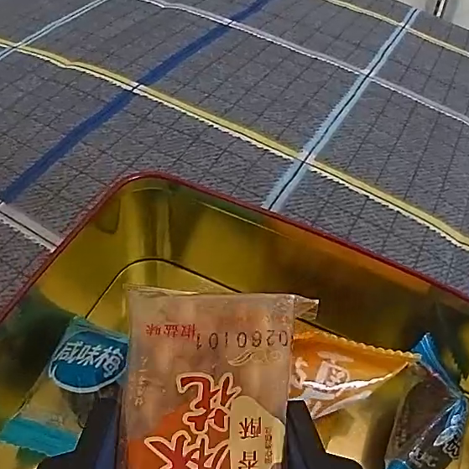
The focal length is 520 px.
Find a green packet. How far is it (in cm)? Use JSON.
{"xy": [85, 368], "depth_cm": 15.0}
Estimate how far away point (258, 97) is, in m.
0.282
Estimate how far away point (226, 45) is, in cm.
31.7
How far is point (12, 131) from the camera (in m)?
0.255
